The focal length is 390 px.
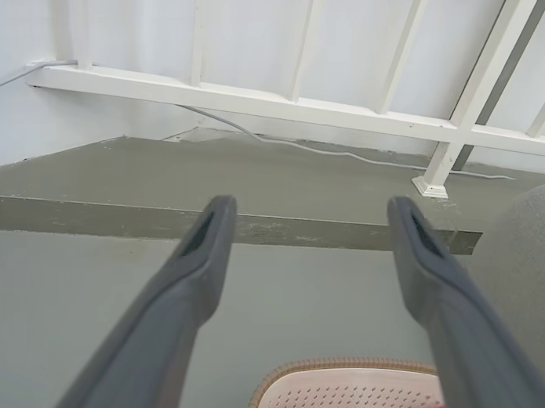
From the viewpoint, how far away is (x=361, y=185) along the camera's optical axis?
908 millimetres

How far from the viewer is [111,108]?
84.1 cm

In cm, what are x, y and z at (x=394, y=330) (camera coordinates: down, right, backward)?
(22.5, 21.7, -67.8)

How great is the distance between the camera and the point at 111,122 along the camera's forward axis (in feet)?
2.83

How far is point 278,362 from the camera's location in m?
0.59

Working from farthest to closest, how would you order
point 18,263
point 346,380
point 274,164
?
point 274,164
point 18,263
point 346,380

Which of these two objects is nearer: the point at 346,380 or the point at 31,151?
the point at 346,380

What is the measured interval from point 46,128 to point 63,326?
38.9 centimetres

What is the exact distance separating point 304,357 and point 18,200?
1.805 feet

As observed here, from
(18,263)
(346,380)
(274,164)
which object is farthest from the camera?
(274,164)

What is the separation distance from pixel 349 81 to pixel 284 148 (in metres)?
0.26

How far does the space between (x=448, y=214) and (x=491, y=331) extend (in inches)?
35.03

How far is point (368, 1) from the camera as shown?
88.6cm

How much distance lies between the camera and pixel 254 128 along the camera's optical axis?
1.02 m

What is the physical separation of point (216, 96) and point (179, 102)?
71 millimetres

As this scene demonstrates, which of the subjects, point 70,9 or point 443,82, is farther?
point 443,82

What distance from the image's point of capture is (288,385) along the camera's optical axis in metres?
0.45

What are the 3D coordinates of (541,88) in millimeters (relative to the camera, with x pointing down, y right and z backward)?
(-321, 745, -989)

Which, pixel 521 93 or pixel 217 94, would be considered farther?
pixel 521 93

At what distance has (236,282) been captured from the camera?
704 mm

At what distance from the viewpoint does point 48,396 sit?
507 millimetres

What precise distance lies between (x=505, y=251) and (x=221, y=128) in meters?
0.72

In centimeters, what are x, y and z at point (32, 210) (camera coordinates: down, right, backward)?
(1.0, -41.9, -69.3)
